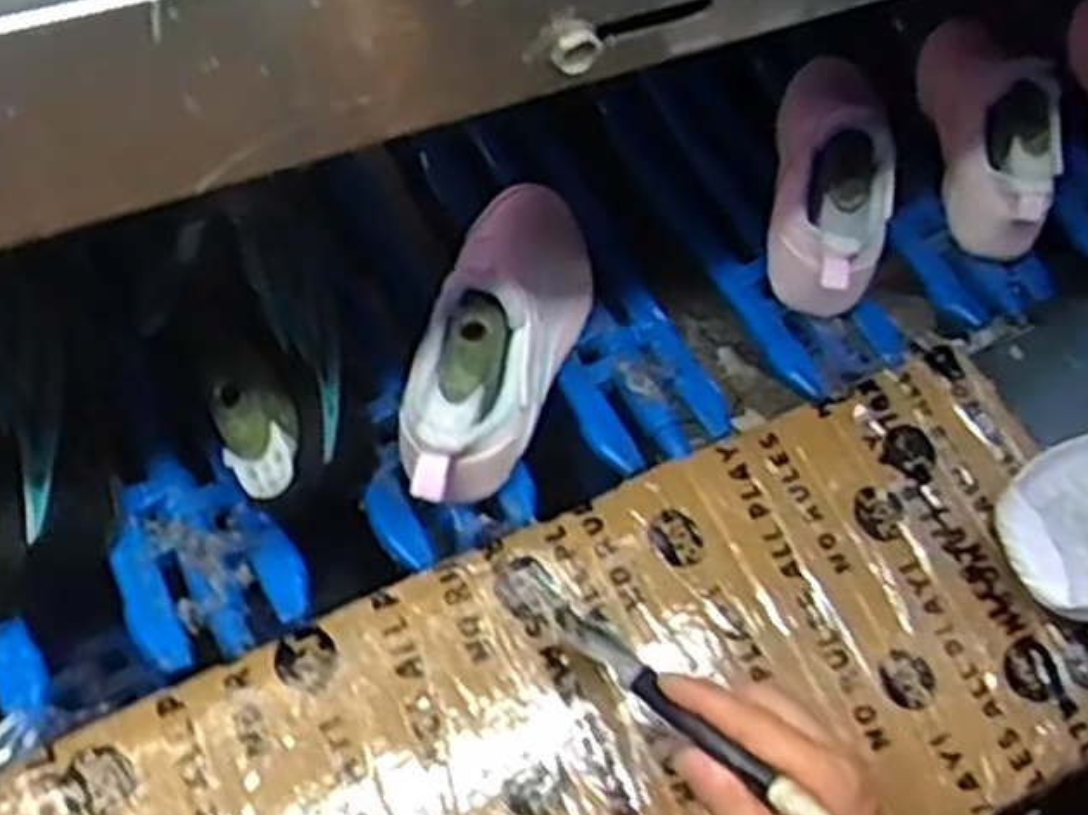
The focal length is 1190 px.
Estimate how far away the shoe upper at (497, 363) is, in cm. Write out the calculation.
Edge pixels: (563, 198), (420, 500)
Physical span ≈ 19.3 cm
Apparent span = sqrt((563 - 420)^2 + (500 - 198)^2) = 334 px
Depth = focal length * physical span / apparent span = 1190 * 19.3 / 334 = 68.8 cm
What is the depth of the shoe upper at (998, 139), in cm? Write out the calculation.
Edge pixels: (961, 18), (1018, 259)
Physical span ≈ 17.7 cm
Apparent span = sqrt((1018 - 961)^2 + (259 - 18)^2) = 248 px
Depth = focal length * physical span / apparent span = 1190 * 17.7 / 248 = 84.9 cm
